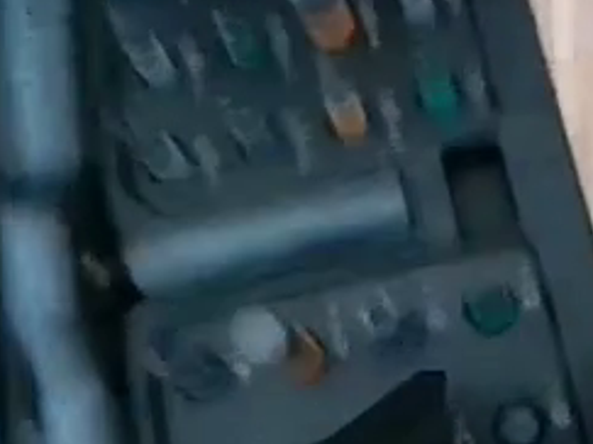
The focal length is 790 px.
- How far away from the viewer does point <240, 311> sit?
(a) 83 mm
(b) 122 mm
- (b) 122 mm
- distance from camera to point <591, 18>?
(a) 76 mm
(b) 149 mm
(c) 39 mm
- (b) 149 mm
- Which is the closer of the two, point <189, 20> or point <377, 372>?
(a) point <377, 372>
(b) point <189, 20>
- (a) point <377, 372>
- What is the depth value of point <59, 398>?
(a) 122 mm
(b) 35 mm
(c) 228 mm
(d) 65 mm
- (a) 122 mm
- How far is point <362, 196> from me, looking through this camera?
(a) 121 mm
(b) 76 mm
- (a) 121 mm
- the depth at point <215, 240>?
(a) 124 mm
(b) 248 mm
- (a) 124 mm
